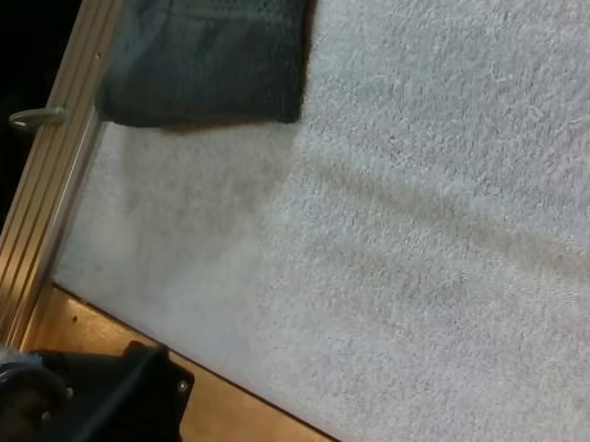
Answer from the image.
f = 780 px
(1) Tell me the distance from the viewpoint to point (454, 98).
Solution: 34.6 cm
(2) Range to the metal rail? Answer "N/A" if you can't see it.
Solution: 53.3 cm
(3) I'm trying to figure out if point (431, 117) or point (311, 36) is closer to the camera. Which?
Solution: Point (431, 117)
